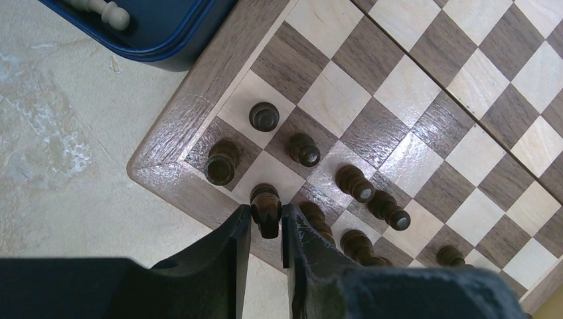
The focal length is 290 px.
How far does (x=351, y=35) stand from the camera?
0.148m

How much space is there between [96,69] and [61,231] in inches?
4.05

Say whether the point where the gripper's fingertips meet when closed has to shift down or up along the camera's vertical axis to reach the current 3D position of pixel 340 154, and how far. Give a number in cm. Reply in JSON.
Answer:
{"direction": "up", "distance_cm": 2.9}

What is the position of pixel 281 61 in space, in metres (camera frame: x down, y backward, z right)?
(-0.052, -0.146, -0.002)

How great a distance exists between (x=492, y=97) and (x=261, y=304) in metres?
0.203

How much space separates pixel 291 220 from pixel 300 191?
0.050 m

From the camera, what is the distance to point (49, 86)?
158 millimetres

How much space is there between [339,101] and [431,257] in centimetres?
12.1

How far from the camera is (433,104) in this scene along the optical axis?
162 mm

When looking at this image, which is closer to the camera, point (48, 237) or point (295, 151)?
point (295, 151)

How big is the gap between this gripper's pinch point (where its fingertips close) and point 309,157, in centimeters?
3.6

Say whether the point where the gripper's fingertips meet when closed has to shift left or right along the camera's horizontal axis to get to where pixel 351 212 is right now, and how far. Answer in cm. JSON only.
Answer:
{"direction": "right", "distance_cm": 4.7}

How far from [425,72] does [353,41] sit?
45mm

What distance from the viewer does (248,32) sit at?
14.1cm

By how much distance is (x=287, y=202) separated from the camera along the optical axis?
0.540 ft

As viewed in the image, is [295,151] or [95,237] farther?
[95,237]

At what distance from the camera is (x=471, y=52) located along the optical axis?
0.158 m

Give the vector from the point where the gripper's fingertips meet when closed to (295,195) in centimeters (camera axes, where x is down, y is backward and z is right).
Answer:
(-0.6, -1.6, 1.3)

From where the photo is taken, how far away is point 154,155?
0.149m

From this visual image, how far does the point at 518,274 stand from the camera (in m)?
0.198

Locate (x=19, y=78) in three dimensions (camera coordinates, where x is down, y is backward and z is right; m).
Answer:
(-0.046, -0.155, -0.146)

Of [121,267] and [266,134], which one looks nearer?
[121,267]

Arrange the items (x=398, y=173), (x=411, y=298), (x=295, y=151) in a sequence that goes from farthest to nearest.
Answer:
(x=398, y=173) > (x=295, y=151) > (x=411, y=298)

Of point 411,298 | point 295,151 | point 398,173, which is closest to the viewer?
point 411,298

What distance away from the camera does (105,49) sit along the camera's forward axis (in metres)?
0.158

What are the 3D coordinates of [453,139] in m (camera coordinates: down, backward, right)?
(-0.013, -0.168, 0.099)

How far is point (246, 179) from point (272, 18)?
84mm
